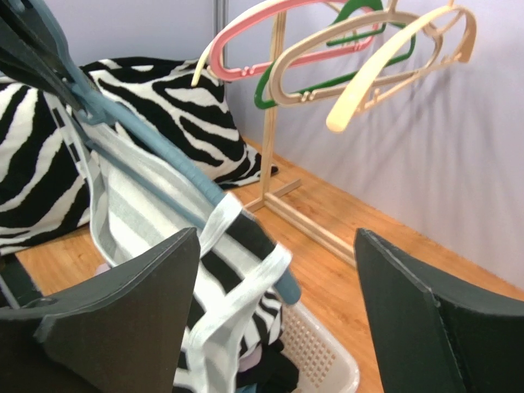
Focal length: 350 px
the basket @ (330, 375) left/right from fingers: 7.6 centimeters right
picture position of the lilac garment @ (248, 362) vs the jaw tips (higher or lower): lower
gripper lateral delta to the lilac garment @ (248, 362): 3.7 centimeters left
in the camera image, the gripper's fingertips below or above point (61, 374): above
